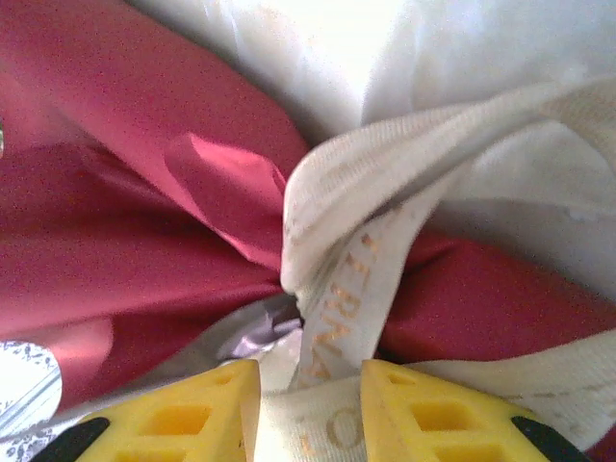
Taking the ribbon @ 337,319 as the reference point, is the crimson paper @ 115,212 to the right or to the left in the picture? Return JSON.

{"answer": "left"}

Judging by the image, which way, down or up, should the ribbon @ 337,319 go to reach the crimson paper @ 115,212? Return JSON.

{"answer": "up"}

Would the fingertips overshoot the level of the crimson paper @ 115,212 were the gripper moved 10cm forward along its axis? Return JSON.

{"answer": true}

